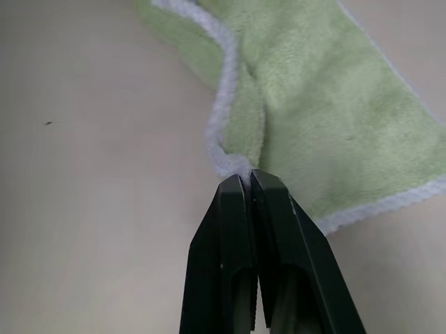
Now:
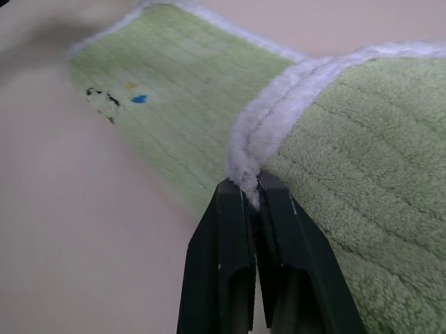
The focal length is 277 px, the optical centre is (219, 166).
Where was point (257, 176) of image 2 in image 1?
moved
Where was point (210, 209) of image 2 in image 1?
on the gripper
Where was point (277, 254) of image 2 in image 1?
on the gripper
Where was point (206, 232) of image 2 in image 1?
on the gripper
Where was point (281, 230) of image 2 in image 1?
on the gripper
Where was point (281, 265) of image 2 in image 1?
on the gripper
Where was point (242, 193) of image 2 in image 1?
on the gripper
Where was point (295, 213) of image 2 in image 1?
on the gripper
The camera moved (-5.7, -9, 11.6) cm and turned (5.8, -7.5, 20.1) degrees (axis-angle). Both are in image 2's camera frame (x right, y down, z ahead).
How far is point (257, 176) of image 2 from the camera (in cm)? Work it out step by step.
Same point in image 1: it moved, so can't triangulate
Depth ≈ 8.2 cm
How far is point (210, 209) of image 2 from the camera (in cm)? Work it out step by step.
Same point in image 1: it moves with the camera, so can't triangulate
Depth ≈ 7.3 cm
